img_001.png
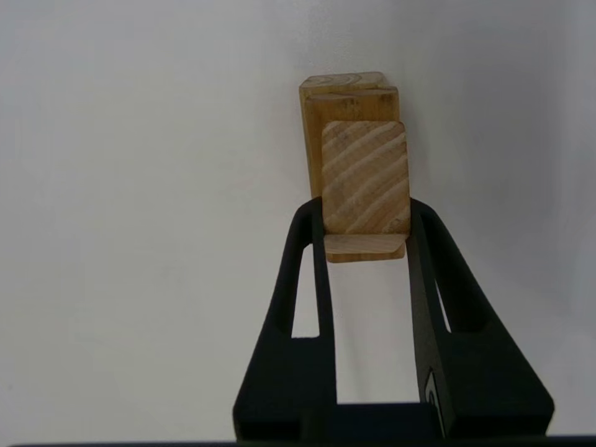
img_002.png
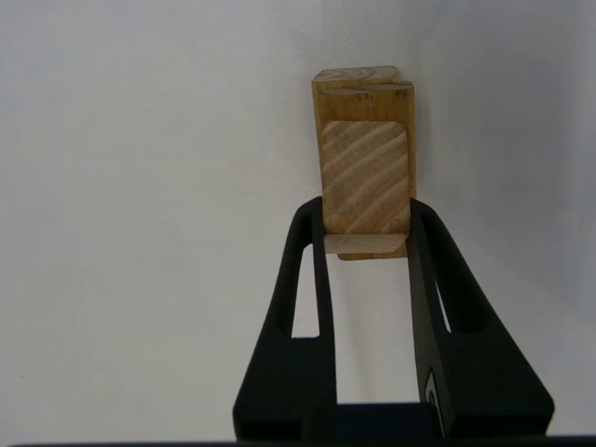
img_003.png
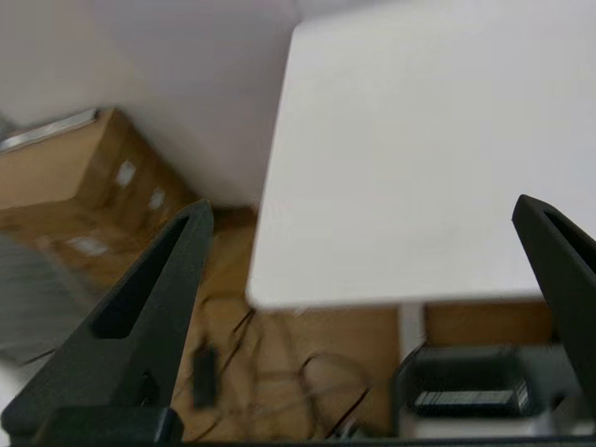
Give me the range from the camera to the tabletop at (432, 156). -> 52.8 cm
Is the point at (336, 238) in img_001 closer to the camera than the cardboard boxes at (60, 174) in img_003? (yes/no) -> yes
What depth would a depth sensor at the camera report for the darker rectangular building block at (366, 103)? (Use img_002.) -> 11.3 cm
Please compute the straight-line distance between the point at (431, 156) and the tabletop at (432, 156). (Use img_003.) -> 0.2 cm
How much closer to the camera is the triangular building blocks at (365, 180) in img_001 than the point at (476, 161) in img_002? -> 5.3 cm
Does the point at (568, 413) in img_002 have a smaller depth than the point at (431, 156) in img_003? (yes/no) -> yes
